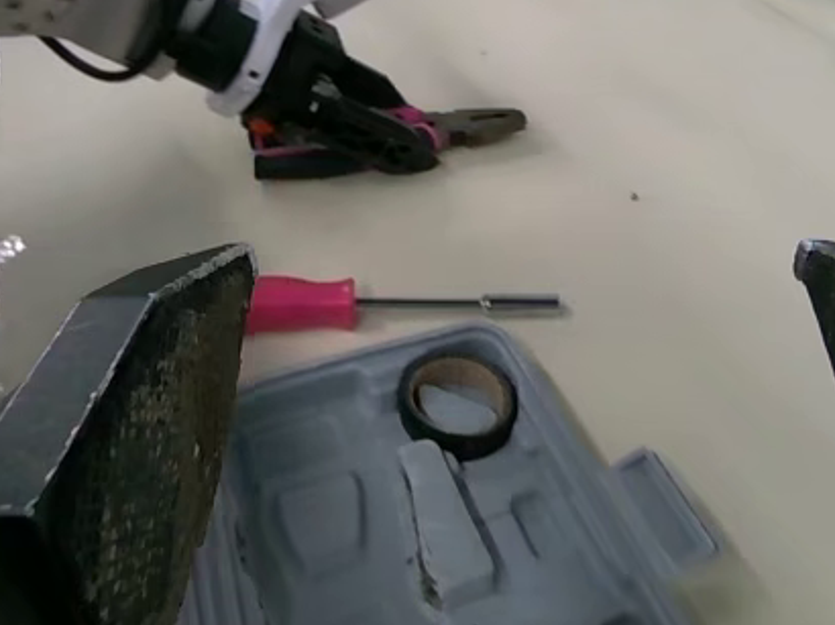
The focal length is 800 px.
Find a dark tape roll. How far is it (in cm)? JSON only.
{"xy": [442, 369], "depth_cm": 30.7}
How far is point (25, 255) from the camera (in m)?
0.375
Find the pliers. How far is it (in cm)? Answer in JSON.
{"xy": [284, 159], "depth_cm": 41.3}
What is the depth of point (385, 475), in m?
0.283
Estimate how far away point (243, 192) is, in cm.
41.9
